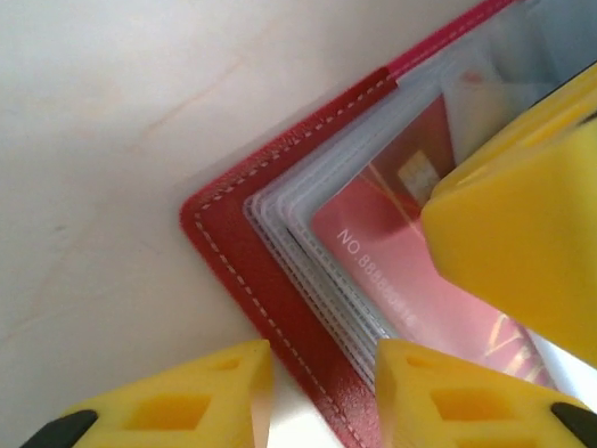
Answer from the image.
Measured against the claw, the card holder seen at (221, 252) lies left.
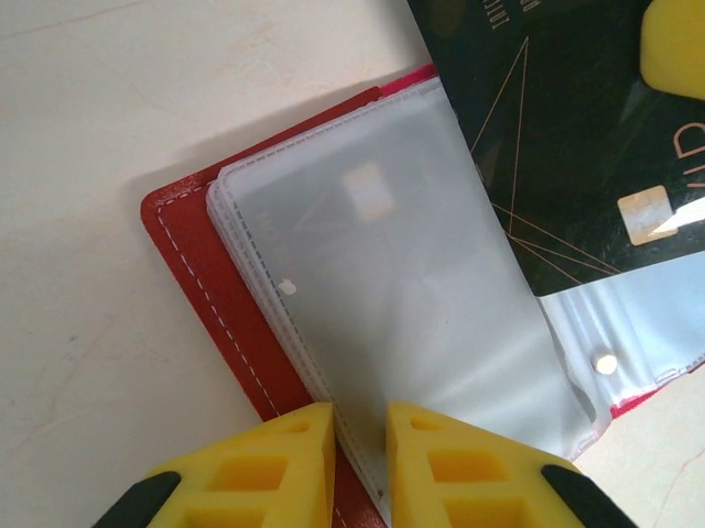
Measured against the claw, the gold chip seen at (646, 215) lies right.
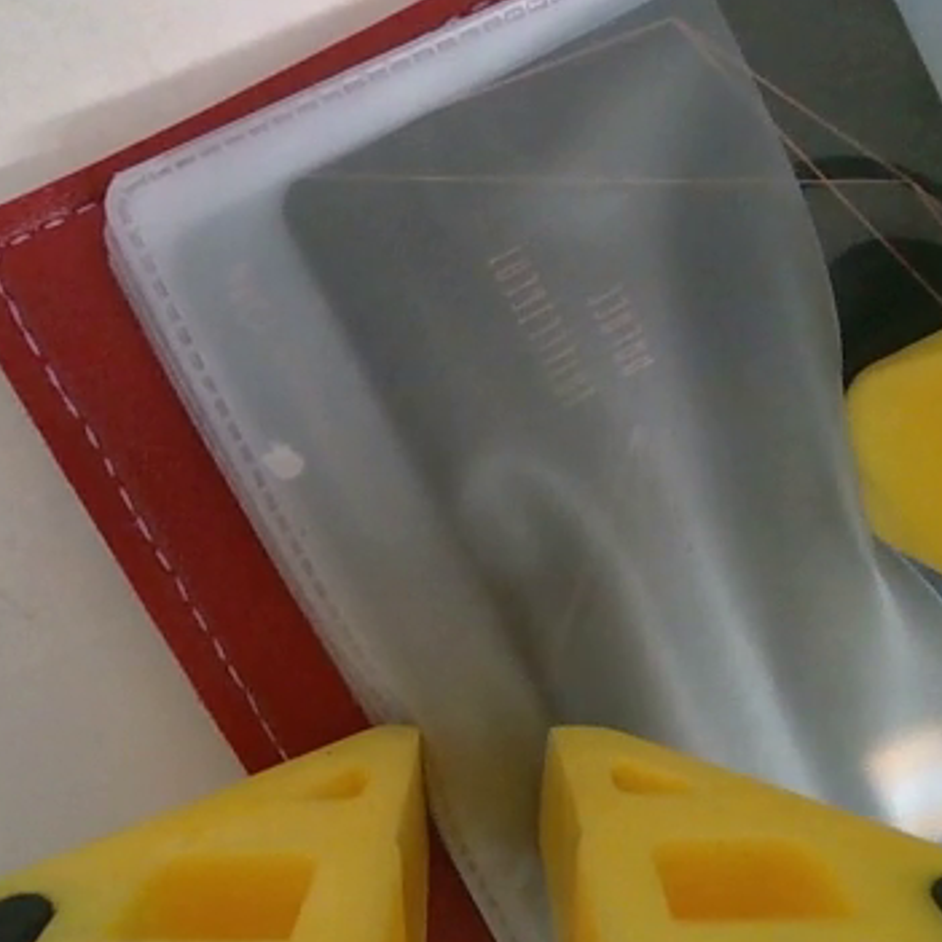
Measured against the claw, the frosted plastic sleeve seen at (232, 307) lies left.
